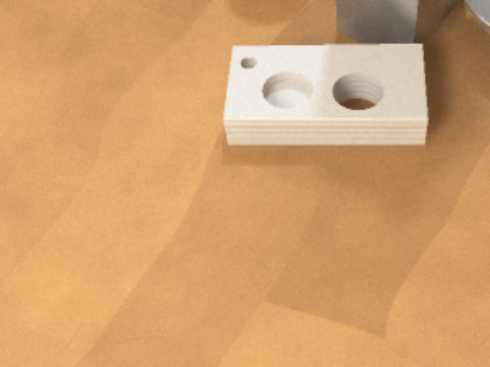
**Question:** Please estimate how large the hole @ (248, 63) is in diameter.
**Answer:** 0.8 cm.

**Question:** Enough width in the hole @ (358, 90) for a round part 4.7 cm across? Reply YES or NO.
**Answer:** NO.

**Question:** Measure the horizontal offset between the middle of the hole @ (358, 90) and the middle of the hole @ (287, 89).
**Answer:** 3.4 cm.

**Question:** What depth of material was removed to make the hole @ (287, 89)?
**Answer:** 0.8 cm.

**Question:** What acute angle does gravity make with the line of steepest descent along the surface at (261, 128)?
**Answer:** 0 degrees.

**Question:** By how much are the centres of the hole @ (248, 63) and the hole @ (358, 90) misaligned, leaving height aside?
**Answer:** 5.8 cm.

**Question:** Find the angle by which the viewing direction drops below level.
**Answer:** 53 degrees.

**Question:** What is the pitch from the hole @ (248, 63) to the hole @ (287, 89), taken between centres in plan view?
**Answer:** 2.7 cm.

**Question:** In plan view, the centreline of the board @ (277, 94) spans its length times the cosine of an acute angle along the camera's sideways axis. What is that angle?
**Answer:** 5 degrees.

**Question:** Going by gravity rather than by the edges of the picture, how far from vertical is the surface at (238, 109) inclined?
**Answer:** 90 degrees.

